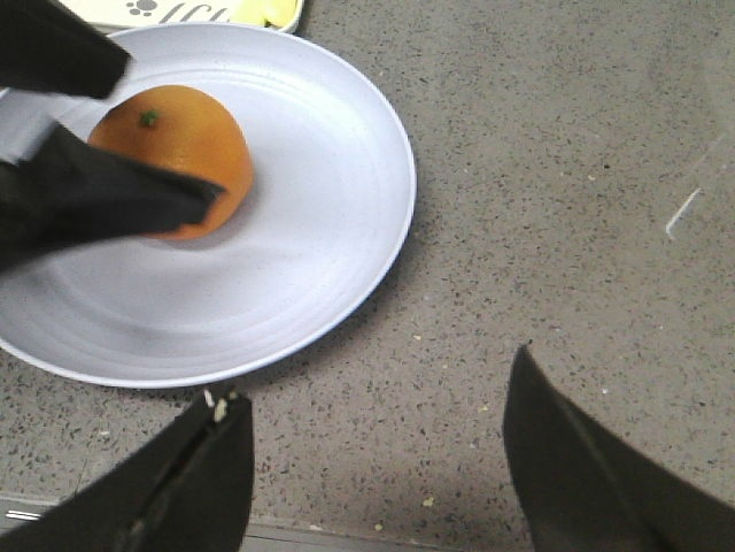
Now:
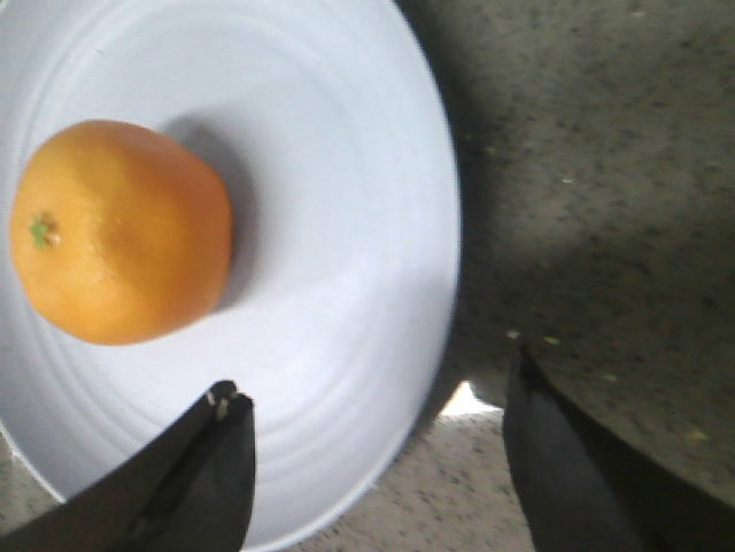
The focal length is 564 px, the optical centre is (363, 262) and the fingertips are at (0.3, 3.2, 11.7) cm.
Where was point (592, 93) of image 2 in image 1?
[476, 230]
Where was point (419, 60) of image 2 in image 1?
[410, 159]
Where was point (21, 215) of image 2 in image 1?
[140, 105]
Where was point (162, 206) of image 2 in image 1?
[235, 148]
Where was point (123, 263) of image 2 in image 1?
[197, 157]
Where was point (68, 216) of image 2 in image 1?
[177, 118]
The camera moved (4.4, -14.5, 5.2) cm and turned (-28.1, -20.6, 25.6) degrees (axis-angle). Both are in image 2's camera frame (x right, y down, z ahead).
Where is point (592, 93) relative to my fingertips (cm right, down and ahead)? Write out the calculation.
In image 1: (476, 230)
Lens distortion: small
With the camera's turn undone = (476, 230) rotated by (28.1, 20.6, -25.6) degrees = (649, -235)
Shift in y = -235 − 93 = -328 px
Pixels from centre = -235 − 262 = -497 px
Depth = (focal length × move down − pixels from centre × move ahead) / shift = (564 × (-14.5) − (-497) × 5.2) / (-328) = (-8178 − (-2584.4)) / (-328) = -5593.6 / (-328) = 17.1 cm
Right of the camera = (x − centre x) × depth / focal length = (592 − 363) × 17.1 / 564 = 6.9 cm
Down from the camera = (y − centre y) × depth / focal length = (93 − 262) × 17.1 / 564 = -5.1 cm
From the fingertips = (right, down, depth) − fingertips = (6.9, -5.1, 17.1) − (0.3, 3.2, 11.7) = (6.6, -8.3, 5.4) cm
Would the fingertips close on that exact spot? no
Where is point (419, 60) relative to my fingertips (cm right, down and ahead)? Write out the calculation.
In image 1: (410, 159)
Lens distortion: small
With the camera's turn undone = (410, 159) rotated by (28.1, 20.6, -25.6) degrees = (522, -280)
Shift in y = -280 − 60 = -340 px
Pixels from centre = -280 − 262 = -542 px
Depth = (focal length × move down − pixels from centre × move ahead) / shift = (564 × (-14.5) − (-542) × 5.2) / (-340) = (-8178 − (-2818.4)) / (-340) = -5359.6 / (-340) = 15.8 cm
Right of the camera = (x − centre x) × depth / focal length = (419 − 363) × 15.8 / 564 = 1.6 cm
Down from the camera = (y − centre y) × depth / focal length = (60 − 262) × 15.8 / 564 = -5.7 cm
From the fingertips = (right, down, depth) − fingertips = (1.6, -5.7, 15.8) − (0.3, 3.2, 11.7) = (1.3, -8.9, 4.1) cm
Would the fingertips close on that exact spot? no
